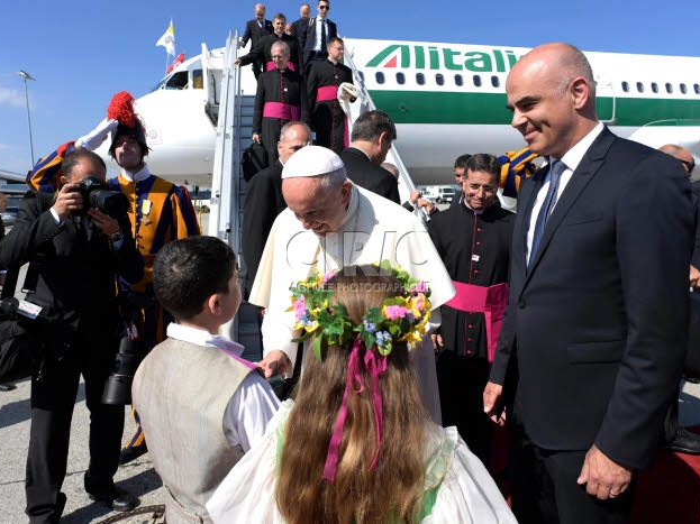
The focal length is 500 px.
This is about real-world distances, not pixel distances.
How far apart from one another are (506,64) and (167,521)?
13.6m

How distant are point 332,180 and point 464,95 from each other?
11.4 metres

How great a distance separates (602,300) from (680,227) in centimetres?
32

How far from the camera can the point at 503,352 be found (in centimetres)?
208

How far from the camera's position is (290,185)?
2.01m

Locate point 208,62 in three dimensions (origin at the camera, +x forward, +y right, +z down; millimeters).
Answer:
(10859, -3065, -4332)

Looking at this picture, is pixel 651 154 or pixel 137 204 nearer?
pixel 651 154

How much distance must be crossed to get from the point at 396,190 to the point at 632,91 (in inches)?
525

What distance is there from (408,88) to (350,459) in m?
11.7

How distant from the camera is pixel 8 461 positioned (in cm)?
375

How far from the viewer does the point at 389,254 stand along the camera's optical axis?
7.72 feet

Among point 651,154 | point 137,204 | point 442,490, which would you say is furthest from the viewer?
point 137,204

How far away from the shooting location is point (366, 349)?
1.40 metres

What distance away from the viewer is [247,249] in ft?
12.2

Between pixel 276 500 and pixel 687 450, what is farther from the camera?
pixel 687 450

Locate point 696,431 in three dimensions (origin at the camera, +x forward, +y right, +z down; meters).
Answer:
(3.94, 2.76, 1.36)

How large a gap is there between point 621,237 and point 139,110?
11.7 m

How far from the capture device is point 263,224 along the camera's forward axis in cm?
375

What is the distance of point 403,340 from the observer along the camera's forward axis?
4.61 feet

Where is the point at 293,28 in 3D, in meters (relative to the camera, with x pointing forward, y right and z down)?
(8.78, -0.99, -4.10)

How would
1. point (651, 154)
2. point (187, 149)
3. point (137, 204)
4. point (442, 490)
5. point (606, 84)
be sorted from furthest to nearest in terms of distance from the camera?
point (606, 84), point (187, 149), point (137, 204), point (651, 154), point (442, 490)

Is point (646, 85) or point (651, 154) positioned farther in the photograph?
point (646, 85)

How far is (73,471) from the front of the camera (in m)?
3.59
